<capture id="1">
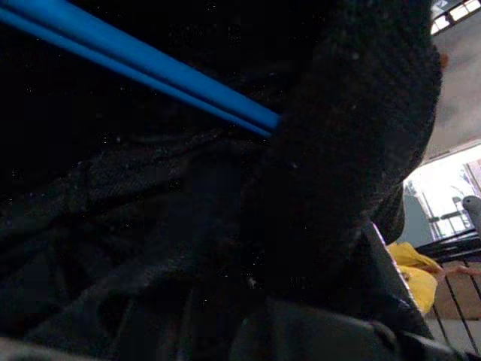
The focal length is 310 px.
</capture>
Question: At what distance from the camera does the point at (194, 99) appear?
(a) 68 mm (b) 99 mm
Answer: a

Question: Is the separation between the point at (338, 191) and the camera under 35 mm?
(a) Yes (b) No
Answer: b

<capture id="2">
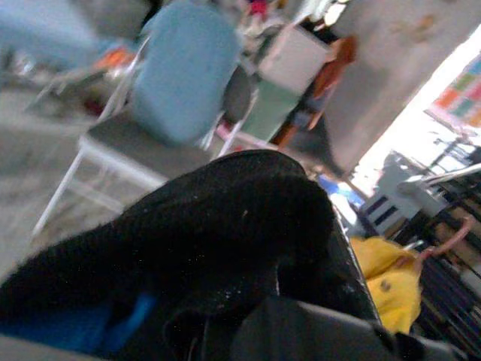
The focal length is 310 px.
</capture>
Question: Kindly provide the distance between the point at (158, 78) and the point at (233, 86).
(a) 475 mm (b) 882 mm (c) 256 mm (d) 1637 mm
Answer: c

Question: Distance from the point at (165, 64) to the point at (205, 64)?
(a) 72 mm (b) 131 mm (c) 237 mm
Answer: b

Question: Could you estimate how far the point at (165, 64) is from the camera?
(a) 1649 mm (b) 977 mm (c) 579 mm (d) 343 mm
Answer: b

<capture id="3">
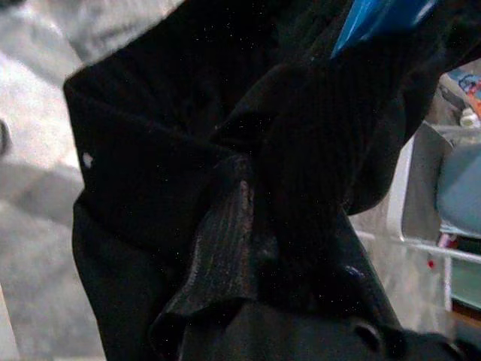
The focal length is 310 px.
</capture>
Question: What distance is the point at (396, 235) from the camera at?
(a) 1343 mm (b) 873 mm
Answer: b

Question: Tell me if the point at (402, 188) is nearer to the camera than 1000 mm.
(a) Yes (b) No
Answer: a

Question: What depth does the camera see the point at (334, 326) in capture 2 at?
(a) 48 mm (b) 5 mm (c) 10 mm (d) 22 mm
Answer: a

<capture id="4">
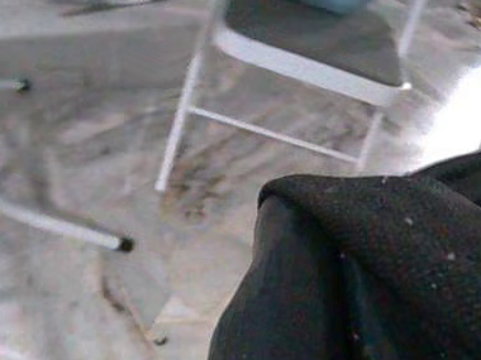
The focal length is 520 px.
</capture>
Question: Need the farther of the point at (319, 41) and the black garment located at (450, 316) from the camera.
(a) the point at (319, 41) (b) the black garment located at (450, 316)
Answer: a

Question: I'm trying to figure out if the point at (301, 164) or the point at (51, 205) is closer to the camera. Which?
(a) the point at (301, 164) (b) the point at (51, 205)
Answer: b

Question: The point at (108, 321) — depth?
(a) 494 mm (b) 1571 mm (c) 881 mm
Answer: c

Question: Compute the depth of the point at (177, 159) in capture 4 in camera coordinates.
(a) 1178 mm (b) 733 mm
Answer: a

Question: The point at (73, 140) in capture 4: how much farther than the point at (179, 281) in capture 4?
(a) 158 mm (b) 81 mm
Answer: a

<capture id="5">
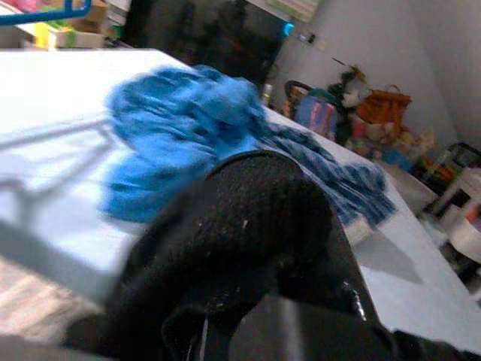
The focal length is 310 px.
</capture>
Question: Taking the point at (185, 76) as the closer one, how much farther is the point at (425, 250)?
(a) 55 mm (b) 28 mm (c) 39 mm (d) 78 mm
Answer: d

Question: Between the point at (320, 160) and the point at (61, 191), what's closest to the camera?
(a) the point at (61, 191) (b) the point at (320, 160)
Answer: a

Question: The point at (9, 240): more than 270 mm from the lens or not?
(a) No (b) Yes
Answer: a

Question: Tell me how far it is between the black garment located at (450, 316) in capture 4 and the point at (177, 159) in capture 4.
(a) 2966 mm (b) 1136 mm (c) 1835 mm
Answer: b

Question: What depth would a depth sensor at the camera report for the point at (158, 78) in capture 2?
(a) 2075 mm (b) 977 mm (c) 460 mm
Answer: b

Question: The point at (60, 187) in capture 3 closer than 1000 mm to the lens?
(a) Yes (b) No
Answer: a

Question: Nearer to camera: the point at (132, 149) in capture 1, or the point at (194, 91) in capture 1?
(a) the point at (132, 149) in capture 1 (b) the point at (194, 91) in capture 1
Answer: b

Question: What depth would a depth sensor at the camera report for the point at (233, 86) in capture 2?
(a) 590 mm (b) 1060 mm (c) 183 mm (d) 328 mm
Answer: b

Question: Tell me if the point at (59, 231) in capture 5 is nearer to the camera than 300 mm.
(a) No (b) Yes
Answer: b

